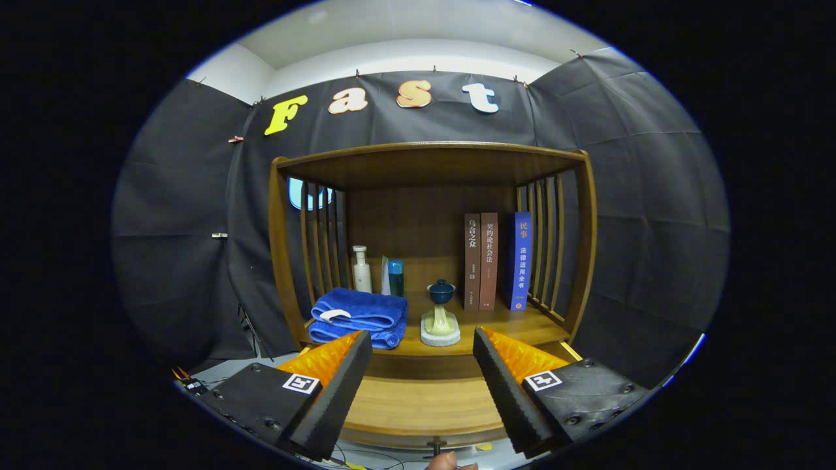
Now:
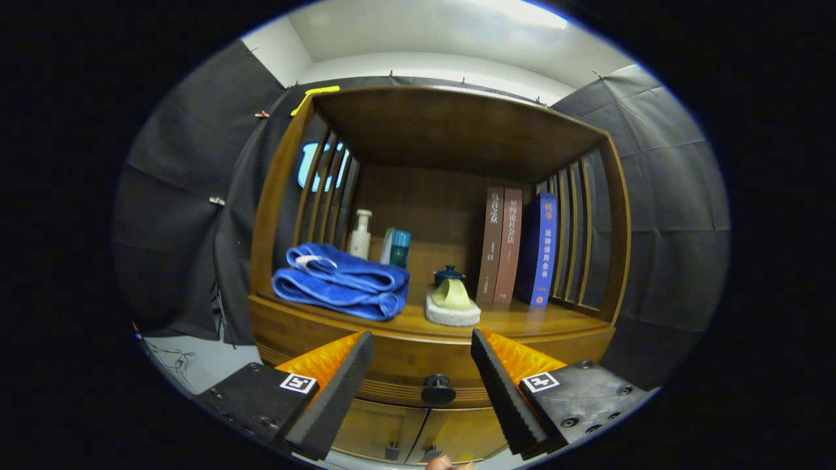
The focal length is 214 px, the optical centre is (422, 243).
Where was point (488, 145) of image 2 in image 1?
[460, 172]
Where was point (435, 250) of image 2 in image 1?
[428, 262]
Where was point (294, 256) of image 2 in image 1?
[317, 313]
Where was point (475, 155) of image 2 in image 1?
[450, 178]
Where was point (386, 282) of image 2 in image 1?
[388, 322]
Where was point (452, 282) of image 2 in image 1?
[437, 311]
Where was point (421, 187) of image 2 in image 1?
[406, 207]
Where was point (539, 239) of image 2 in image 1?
[515, 256]
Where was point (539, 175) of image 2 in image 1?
[520, 179]
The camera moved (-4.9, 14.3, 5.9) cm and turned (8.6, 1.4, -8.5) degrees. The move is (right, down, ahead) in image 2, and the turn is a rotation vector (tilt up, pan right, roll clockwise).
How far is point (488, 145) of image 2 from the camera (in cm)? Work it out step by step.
In image 1: (460, 172)
Lens distortion: too large to triangulate
Depth ≈ 39.2 cm
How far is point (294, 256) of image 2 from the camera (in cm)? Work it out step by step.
In image 1: (317, 313)
Lens distortion: too large to triangulate
Depth ≈ 26.4 cm
